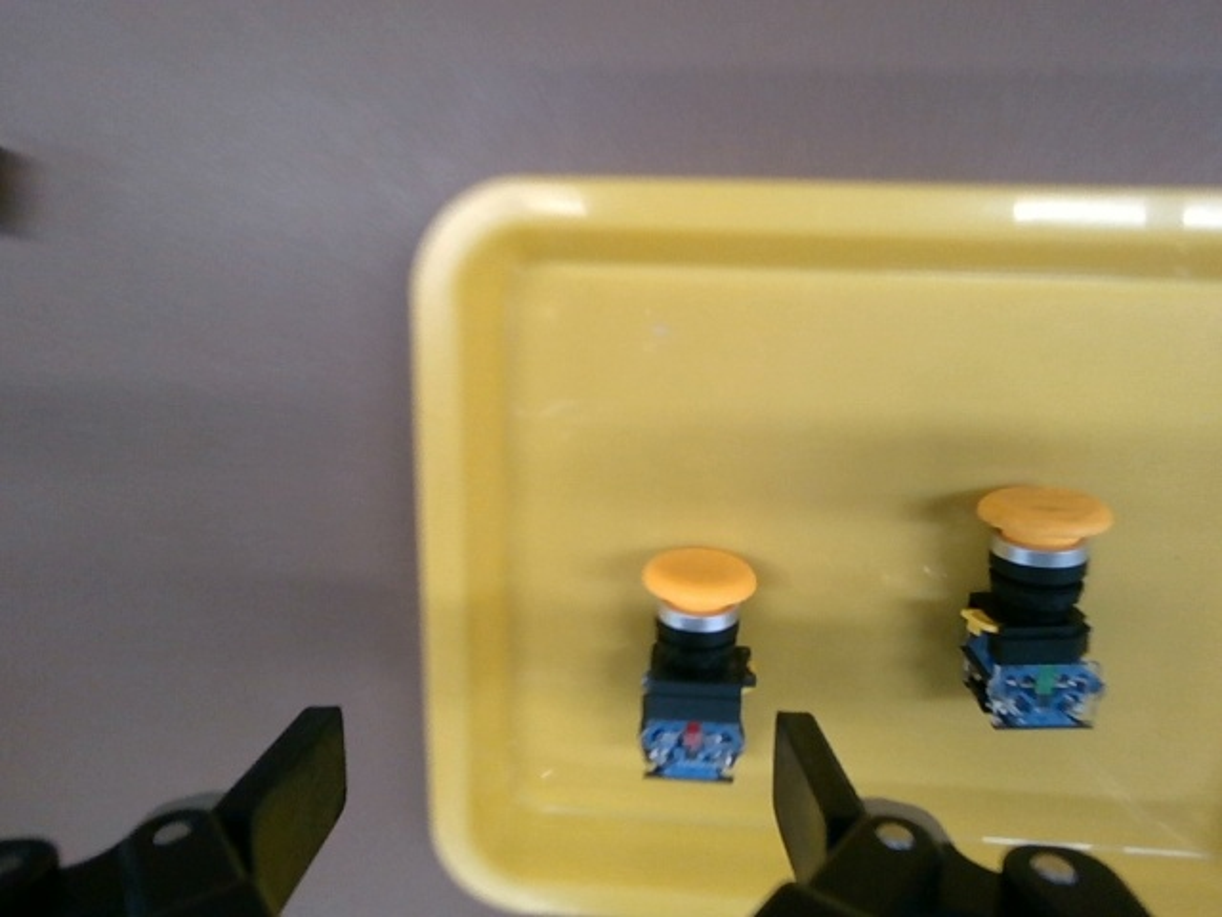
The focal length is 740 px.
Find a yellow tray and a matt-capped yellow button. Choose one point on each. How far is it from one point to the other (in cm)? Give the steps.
Yellow tray: at (791, 377), depth ≈ 26.0 cm
Matt-capped yellow button: at (697, 581), depth ≈ 25.0 cm
Offset across the image ≈ 7.8 cm
Depth offset = 26.0 - 25.0 = 1.0 cm
Total distance = √(offset across the image² + depth offset²) = √(7.8² + 1.0²) = 7.9 cm
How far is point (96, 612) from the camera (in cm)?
29.9
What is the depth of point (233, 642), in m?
0.298
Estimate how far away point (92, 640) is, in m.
0.302
